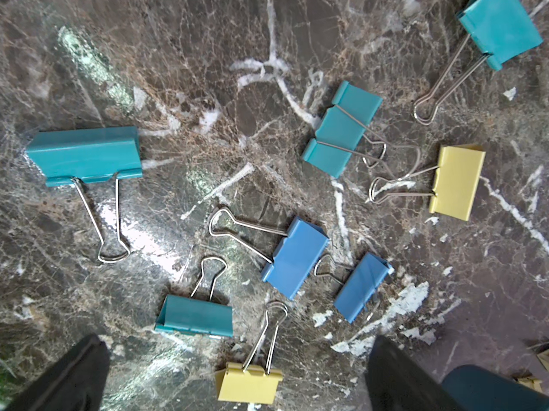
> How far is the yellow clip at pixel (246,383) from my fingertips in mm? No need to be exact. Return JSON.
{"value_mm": 168}
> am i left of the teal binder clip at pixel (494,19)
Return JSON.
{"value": true}
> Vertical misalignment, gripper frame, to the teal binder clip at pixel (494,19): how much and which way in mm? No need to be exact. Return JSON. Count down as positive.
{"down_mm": -93}
